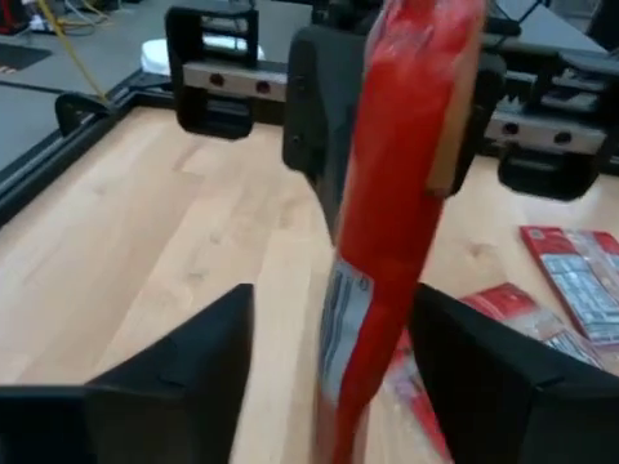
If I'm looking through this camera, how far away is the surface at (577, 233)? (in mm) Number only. 459
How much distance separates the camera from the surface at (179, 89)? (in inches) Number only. 7.3
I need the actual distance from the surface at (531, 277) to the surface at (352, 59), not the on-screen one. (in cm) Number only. 35.3
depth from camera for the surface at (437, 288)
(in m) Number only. 0.391
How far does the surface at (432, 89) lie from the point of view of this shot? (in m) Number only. 0.065
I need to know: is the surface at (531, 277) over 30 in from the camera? No.
